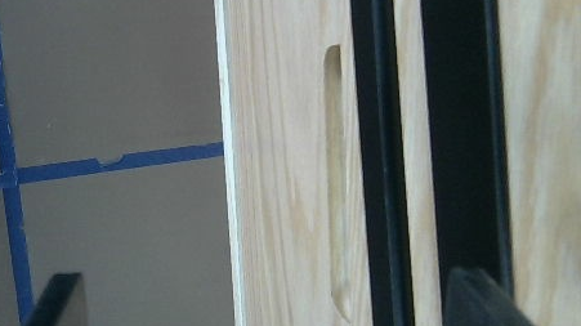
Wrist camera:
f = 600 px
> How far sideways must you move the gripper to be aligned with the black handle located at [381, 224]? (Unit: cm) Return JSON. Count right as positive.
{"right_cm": 3.4}
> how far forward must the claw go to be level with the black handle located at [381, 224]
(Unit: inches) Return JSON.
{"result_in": 0.6}
